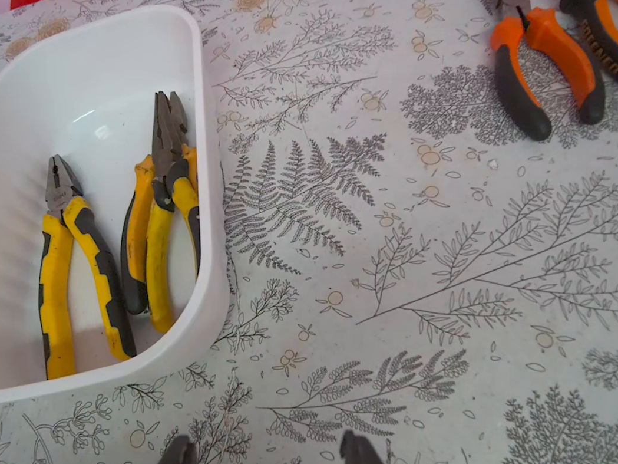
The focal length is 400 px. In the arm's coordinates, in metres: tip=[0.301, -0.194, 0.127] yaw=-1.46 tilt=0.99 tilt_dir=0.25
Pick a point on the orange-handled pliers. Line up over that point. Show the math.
Orange-handled pliers: pixel (527, 23)
Spot straight below the gripper: (328, 453)
Error right in the picture ≈ 0.150 m
Error up in the picture ≈ 0.236 m
Picture right, in the arm's axes = (cos(yaw), sin(yaw)) = (cos(-1.46), sin(-1.46)) = (0.111, -0.994)
Picture up, in the arm's axes = (-sin(yaw), cos(yaw)) = (0.994, 0.111)
Move = error right × picture right + error up × picture up = 0.150 × (0.111, -0.994) + 0.236 × (0.994, 0.111) = (0.251, -0.123) m
New position = tip + move = (0.301, -0.194) + (0.251, -0.123) = (0.552, -0.317) m
Length of the move = √(0.251² + (-0.123)²) = 0.280 m
Lined up before moving (within 0.02 m)? 0.280 ≥ 0.02, so no
